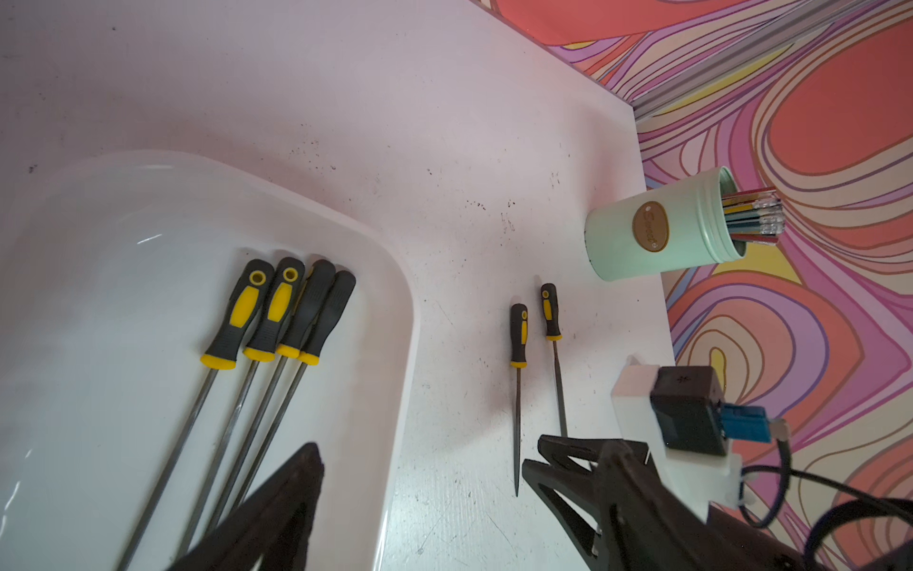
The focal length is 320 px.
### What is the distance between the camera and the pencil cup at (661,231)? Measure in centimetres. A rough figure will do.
roughly 38 cm

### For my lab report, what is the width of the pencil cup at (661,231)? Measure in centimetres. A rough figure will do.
roughly 10 cm

